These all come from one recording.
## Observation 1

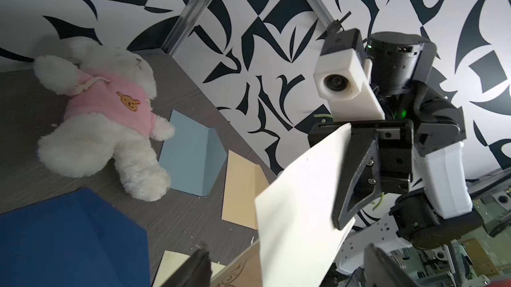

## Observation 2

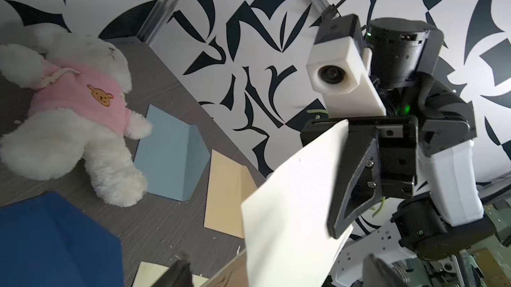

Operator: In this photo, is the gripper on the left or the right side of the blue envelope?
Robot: right
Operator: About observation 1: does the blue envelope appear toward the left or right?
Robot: left
